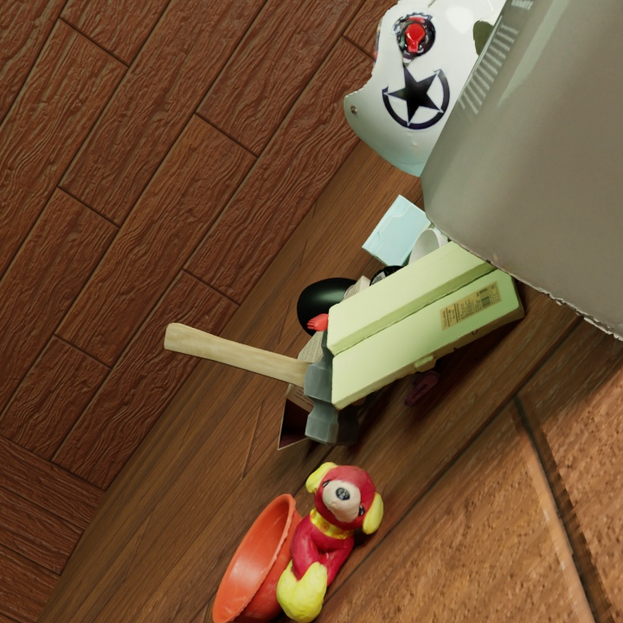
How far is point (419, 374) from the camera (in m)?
0.759
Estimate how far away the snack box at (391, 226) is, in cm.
96.6
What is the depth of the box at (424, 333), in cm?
71.0
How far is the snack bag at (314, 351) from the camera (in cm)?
93.5
